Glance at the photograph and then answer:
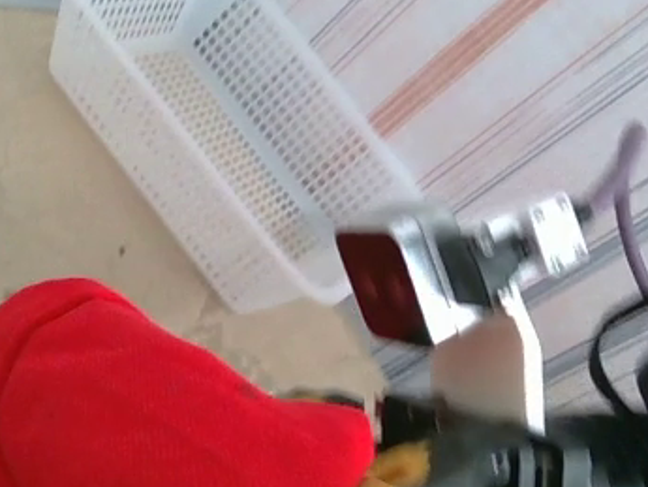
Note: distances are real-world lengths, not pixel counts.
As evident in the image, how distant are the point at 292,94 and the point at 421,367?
0.317 metres

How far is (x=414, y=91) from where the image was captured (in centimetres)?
73.7

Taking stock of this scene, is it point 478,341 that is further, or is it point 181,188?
point 181,188

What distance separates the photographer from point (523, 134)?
688 mm

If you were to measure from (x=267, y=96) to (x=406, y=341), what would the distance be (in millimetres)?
579

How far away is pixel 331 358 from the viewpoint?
68.6 centimetres

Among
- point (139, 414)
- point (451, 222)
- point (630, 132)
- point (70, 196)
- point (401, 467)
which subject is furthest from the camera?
point (630, 132)

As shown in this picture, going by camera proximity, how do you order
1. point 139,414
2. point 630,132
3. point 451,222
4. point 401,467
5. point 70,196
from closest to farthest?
point 139,414 < point 401,467 < point 451,222 < point 70,196 < point 630,132

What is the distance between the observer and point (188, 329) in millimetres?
582

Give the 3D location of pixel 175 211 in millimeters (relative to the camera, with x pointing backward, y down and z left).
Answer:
(-600, -26, 122)

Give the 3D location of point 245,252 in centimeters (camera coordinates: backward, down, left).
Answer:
(-56.5, 0.7, 6.1)

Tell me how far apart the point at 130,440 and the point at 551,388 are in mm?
695

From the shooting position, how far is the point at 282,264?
0.534 meters

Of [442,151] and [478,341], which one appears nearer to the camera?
[478,341]

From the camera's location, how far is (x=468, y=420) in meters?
0.217

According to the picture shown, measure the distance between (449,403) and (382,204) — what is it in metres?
0.533

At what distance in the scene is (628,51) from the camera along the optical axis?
629mm

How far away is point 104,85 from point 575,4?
0.409 meters

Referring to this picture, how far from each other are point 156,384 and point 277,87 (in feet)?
2.339

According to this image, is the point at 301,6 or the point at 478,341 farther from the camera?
the point at 301,6

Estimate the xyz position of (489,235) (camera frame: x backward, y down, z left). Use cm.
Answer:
(-21.6, -0.2, -4.8)

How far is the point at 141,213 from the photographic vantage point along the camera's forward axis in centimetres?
61.5

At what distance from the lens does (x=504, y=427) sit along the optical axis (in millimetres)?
209
